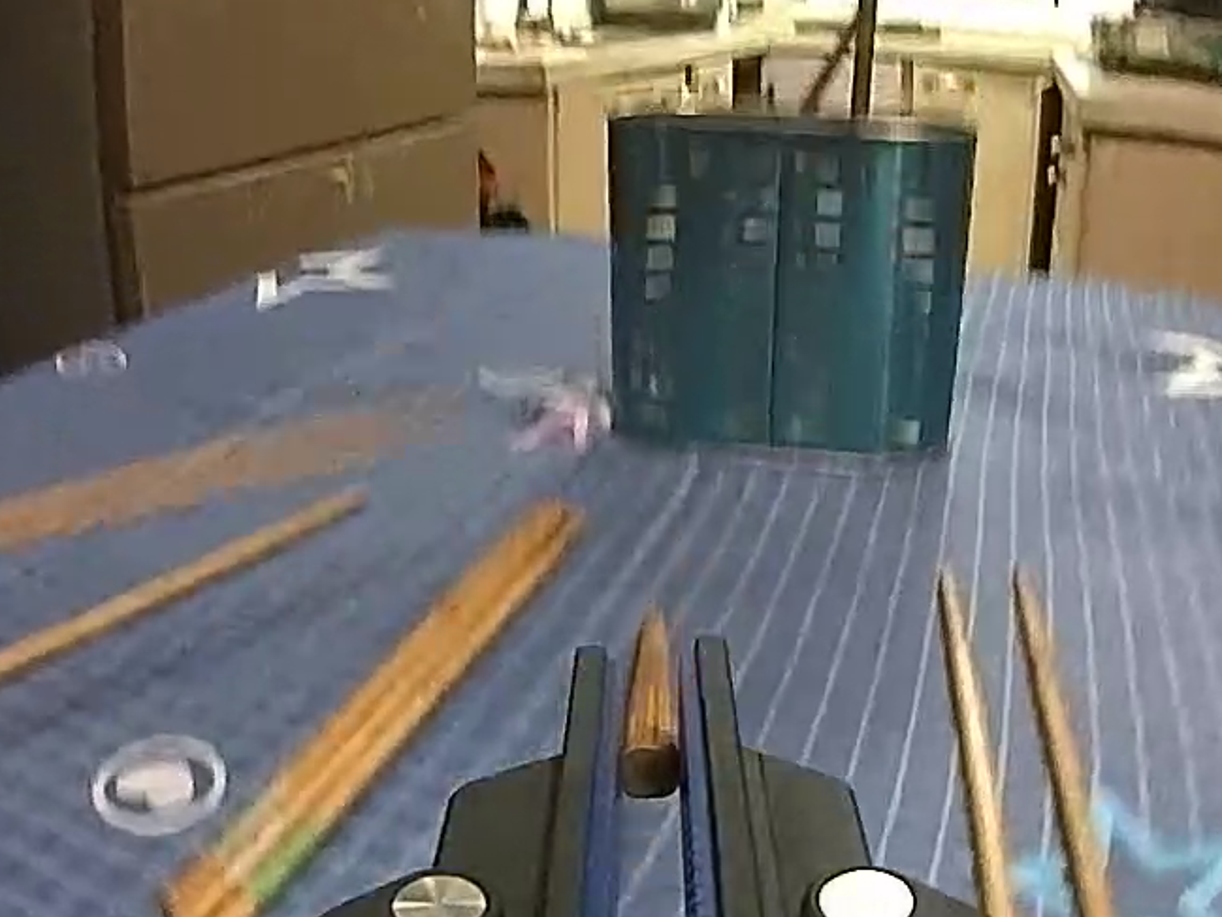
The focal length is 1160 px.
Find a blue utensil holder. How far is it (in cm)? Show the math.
Position in the image: (787, 257)
Opposite edges: (612, 275), (962, 288)
Apparent size = √((962 − 612)² + (288 − 275)²) = 350 px
True size ≈ 14.4 cm
Depth = focal length × true size / apparent size = 1160 × 14.4 / 350 = 47.7 cm
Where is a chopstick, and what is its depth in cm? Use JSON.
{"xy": [200, 571], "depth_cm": 37.5}
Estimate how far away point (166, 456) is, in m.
0.474
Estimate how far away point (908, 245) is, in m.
0.445
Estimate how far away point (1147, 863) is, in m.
0.238
